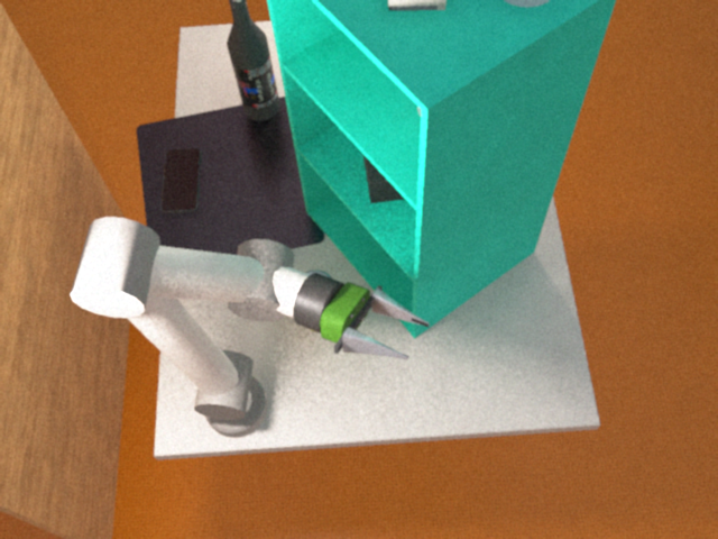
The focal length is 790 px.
Which is nearest the camera out of point (691,230) and point (376,62)?
A. point (691,230)
B. point (376,62)
B
Which one is closer to the lens, point (90,140) or point (663,520), in this image?
A. point (663,520)
B. point (90,140)
A
How far is point (384,185) from where the picture was taken?
A. 123 cm
B. 60 cm
A
Depth check: is point (415,148) in front of point (183,243) from the camera's point of view?
A. Yes
B. No
A
